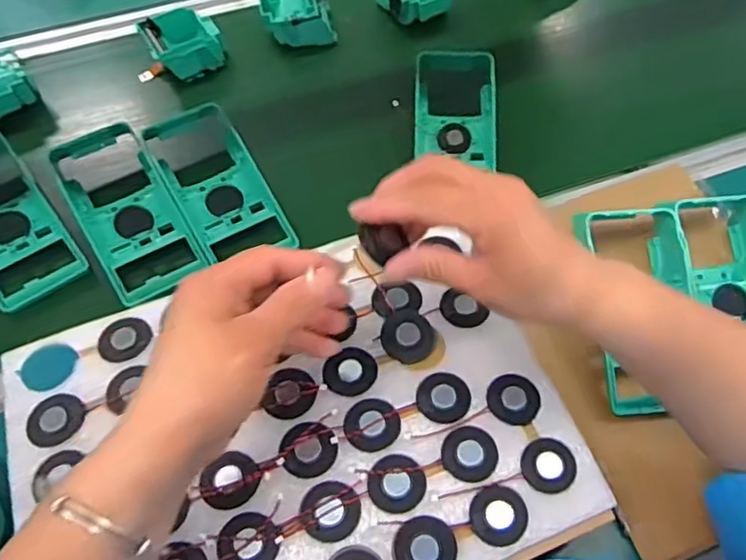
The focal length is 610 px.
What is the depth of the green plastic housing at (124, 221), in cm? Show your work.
Endpoints: (82, 135), (170, 292)
Actual span ~ 17.0 cm
Apparent span = sqrt((170 - 82)**2 + (292 - 135)**2) = 180 px
Depth = focal length * actual span / apparent span = 610 * 17.0 / 180 = 57.6 cm
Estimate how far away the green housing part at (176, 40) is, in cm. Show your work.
Endpoints: (139, 33), (220, 33)
Actual span ~ 9.3 cm
Apparent span = 220 - 139 = 81 px
Depth = focal length * actual span / apparent span = 610 * 9.3 / 81 = 70.0 cm
